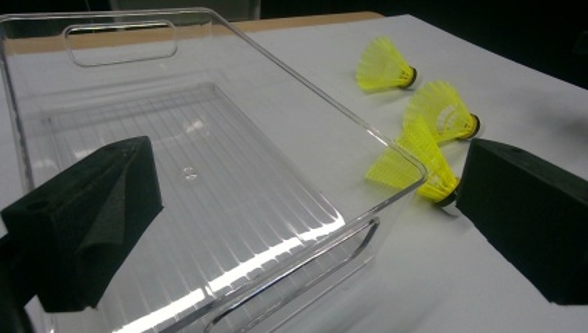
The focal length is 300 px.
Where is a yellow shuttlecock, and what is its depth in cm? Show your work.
Location: (384, 72)
Opposite edges: (361, 88), (401, 54)
Size in the image = √((401 − 361)² + (88 − 54)²) = 52 px
Actual size ≈ 6.0 cm
Depth = focal length × actual size ÷ size in the image = 300 × 6.0 ÷ 52 = 34.6 cm
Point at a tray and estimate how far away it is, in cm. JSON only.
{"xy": [268, 228], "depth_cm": 20.4}
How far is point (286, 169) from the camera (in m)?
0.251
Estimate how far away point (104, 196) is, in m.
0.063
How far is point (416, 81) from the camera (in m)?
0.422
